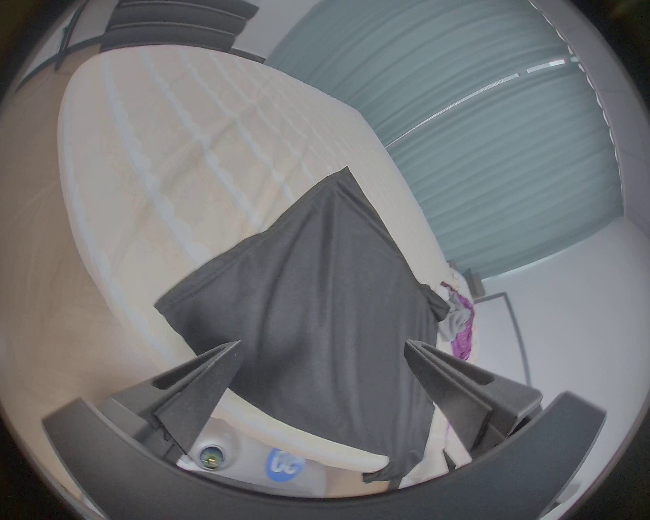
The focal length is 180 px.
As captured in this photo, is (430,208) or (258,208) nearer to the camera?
(258,208)

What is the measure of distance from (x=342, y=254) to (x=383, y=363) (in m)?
0.193

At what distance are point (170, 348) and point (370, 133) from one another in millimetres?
1326

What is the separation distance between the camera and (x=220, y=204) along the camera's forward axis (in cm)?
16.2

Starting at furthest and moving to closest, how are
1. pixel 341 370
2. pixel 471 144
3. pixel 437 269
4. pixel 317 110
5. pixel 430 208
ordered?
pixel 430 208 > pixel 471 144 > pixel 437 269 > pixel 317 110 > pixel 341 370

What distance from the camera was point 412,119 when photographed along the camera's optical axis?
1128 millimetres

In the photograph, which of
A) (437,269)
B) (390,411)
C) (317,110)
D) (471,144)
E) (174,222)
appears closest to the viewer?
(174,222)

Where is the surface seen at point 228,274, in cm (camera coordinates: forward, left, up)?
(14.5, 8.6, -1.3)

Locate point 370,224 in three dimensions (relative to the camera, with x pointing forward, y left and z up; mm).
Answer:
(384, -103, 80)

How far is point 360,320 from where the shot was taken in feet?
0.823

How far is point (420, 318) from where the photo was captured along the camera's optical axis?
430mm

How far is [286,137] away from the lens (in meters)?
0.283

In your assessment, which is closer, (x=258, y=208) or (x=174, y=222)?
(x=174, y=222)

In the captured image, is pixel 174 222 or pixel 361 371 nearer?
pixel 174 222

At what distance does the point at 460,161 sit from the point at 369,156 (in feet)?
3.745

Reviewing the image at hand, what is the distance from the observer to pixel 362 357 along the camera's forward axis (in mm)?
228

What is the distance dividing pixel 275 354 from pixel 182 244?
129 mm

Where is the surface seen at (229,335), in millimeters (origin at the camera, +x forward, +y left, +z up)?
(127, 78, -62)

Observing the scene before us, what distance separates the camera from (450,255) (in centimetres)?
163.6

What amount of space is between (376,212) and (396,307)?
0.785ft

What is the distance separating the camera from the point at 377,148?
35.73 inches

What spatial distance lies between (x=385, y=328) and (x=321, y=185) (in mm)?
281

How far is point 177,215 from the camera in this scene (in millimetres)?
128
